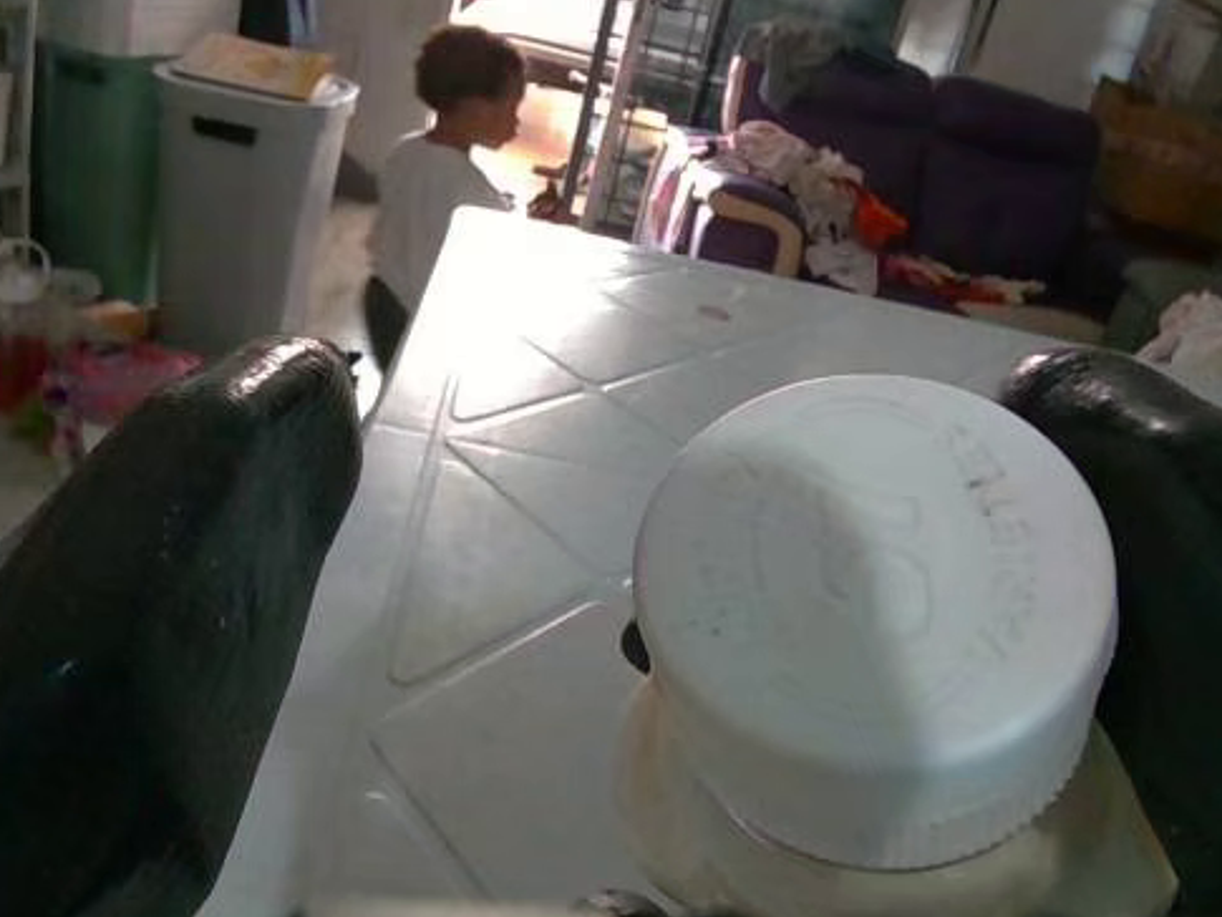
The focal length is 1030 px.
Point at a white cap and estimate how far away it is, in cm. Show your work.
Location: (878, 575)
Edges: (875, 376), (875, 867)
Size in pixels = 867 − 376 = 491 px
Real size ≈ 3.5 cm
Distance = focal length × real size / size in pixels = 1030 × 3.5 / 491 = 7.3 cm
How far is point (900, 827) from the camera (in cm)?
6.6
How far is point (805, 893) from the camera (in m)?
0.077
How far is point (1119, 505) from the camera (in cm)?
7.2
